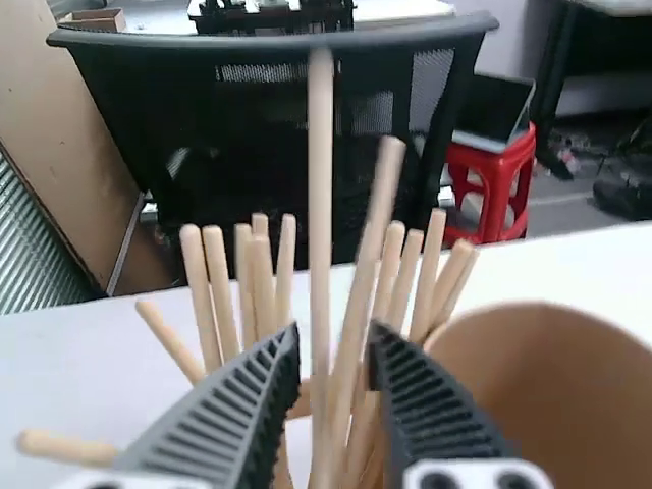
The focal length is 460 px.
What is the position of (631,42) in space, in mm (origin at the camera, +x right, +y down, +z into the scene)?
(1406, -946, 2117)

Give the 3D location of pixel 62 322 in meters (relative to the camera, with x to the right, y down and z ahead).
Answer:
(-0.238, 0.068, 0.417)

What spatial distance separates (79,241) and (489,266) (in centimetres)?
101.4

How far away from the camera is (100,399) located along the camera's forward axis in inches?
13.79

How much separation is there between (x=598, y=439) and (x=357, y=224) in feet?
1.894

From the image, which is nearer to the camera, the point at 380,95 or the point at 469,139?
the point at 380,95

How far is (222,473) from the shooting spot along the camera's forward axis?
79 mm

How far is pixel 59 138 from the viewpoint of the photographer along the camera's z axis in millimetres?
1081

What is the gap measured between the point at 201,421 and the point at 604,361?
0.428 feet

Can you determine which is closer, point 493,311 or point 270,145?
point 493,311

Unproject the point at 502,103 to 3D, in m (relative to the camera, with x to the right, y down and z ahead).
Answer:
(0.511, -0.417, 1.342)

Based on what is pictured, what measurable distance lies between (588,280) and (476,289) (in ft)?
0.314

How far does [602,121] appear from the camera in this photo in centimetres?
236.7

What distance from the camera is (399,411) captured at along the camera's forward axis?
0.094 metres

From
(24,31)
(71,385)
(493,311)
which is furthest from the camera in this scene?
(24,31)

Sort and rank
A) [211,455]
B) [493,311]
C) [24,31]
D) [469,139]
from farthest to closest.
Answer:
[469,139] → [24,31] → [493,311] → [211,455]

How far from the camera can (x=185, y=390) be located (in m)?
0.348

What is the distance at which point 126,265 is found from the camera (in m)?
1.300

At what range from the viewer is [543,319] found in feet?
0.519

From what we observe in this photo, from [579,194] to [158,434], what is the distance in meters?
2.128

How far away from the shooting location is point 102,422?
0.336 m

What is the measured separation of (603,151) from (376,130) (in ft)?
6.448

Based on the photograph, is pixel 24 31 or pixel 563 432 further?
pixel 24 31
